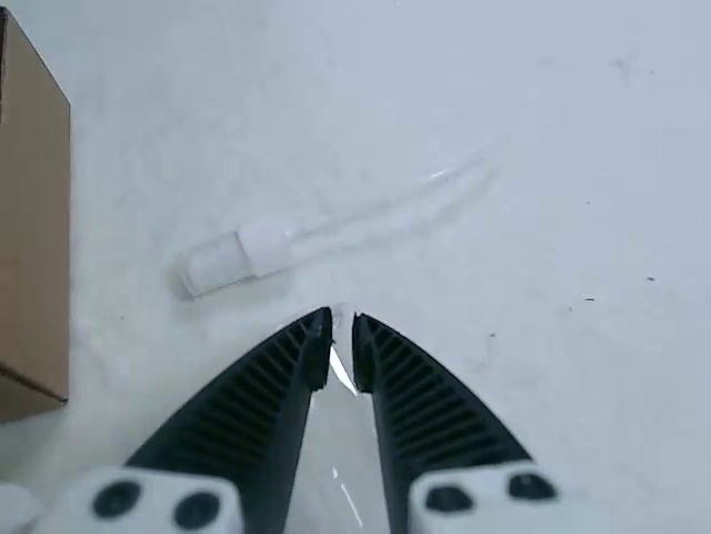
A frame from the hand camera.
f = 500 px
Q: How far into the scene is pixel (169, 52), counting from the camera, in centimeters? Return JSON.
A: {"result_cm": 26.4}
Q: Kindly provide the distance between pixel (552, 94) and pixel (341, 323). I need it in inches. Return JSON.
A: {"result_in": 6.1}
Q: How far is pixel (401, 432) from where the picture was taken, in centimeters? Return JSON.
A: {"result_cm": 9.4}
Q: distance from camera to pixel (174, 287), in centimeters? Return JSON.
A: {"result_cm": 19.3}
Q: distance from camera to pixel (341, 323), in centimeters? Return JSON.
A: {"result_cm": 18.4}
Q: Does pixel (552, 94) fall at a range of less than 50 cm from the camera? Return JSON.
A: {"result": true}
